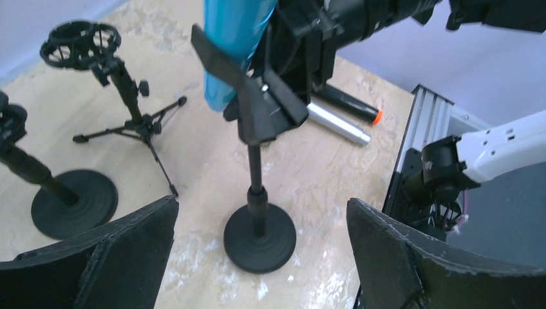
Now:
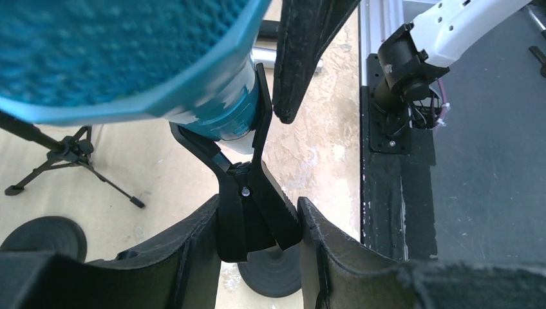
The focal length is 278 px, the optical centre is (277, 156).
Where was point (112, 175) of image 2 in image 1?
[162, 159]
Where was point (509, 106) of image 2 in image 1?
[522, 240]
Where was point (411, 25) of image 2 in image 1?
[459, 138]
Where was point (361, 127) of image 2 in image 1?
[385, 205]
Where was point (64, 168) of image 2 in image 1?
[127, 138]
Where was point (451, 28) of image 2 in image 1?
[492, 153]
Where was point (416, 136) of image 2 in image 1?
[431, 232]
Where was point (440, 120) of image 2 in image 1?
[456, 228]
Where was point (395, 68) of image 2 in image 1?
[434, 167]
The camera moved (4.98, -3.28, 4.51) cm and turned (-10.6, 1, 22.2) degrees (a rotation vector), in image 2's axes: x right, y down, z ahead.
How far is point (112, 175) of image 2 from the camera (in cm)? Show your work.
Same point in image 1: (162, 159)
Lens distortion: small
With the camera's turn undone = (162, 159) rotated by (10.6, -1, -22.2) degrees = (156, 153)
Disparity in x = 156 - 112 = 44 px
Pixels from centre = 156 - 277 = -121 px
Depth = (focal length * move right - pixels from centre * move ahead) / disparity = (278 * 4.98 - (-121) * 4.51) / 44 = (1384.44 - (-545.71)) / 44 = 1930.15 / 44 = 43.9 cm
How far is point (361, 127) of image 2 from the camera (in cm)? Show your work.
Same point in image 1: (385, 205)
Lens distortion: small
With the camera's turn undone = (385, 205) rotated by (10.6, -1, -22.2) degrees = (380, 111)
Disparity in x = 380 - 361 = 19 px
Pixels from centre = 380 - 277 = 103 px
Depth = (focal length * move right - pixels from centre * move ahead) / disparity = (278 * 4.98 - 103 * 4.51) / 19 = (1384.44 - 464.53) / 19 = 919.91 / 19 = 48.4 cm
